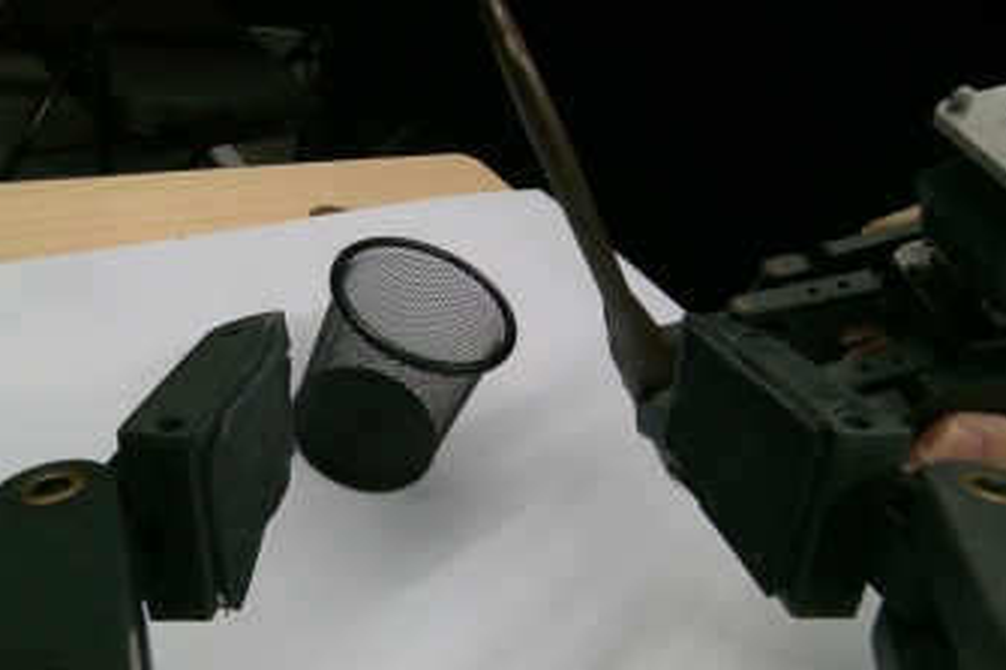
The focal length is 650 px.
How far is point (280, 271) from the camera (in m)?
0.430
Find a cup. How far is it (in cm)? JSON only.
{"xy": [367, 392], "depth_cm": 29.1}
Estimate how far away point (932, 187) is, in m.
0.197
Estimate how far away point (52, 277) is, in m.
0.354
